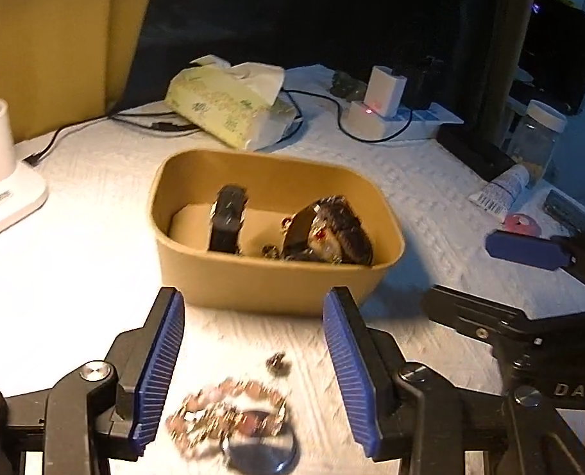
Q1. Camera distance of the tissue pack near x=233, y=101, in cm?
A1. 36.9cm

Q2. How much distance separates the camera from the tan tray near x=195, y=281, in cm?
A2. 22.6cm

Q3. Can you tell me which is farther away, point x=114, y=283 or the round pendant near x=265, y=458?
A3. point x=114, y=283

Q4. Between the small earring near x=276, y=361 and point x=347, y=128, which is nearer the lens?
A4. the small earring near x=276, y=361

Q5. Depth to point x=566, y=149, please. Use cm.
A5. 162.6cm

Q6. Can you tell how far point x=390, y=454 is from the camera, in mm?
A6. 69mm

